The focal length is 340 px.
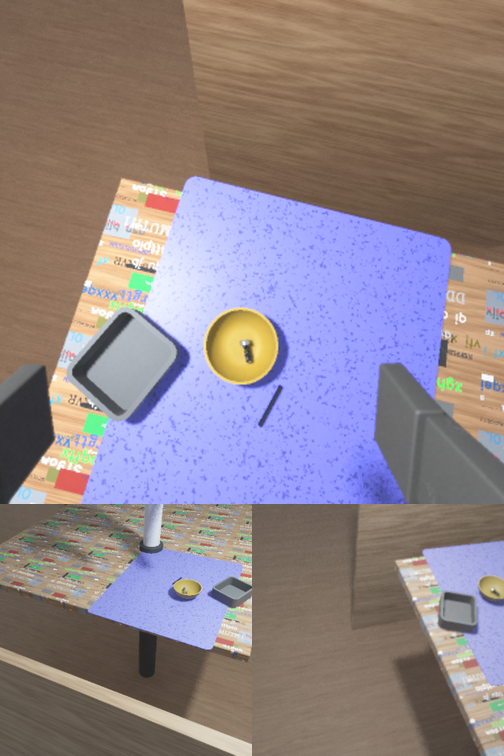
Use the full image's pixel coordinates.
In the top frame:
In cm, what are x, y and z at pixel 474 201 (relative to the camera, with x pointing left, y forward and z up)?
(-61.4, 96.8, 14.0)

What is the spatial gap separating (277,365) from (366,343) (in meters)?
0.11

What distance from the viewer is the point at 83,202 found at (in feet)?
4.02

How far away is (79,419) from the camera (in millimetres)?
384

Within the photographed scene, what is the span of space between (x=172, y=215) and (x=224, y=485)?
0.32 m

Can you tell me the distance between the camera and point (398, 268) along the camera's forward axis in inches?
17.46

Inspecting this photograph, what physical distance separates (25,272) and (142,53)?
97.0 centimetres

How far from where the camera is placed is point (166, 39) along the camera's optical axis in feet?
4.63

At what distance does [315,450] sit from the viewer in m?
0.39

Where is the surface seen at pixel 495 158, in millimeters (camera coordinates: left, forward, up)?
(-537, 775, 207)

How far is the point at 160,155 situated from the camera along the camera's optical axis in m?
1.29

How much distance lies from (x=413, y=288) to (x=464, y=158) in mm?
524

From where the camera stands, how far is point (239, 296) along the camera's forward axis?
0.42m

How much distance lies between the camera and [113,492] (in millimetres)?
367

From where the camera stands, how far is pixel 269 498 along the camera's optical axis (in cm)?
37.4

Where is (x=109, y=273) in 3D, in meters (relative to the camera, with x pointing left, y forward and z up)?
(0.179, 0.426, -0.027)

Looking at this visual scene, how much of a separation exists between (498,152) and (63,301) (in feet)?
4.22
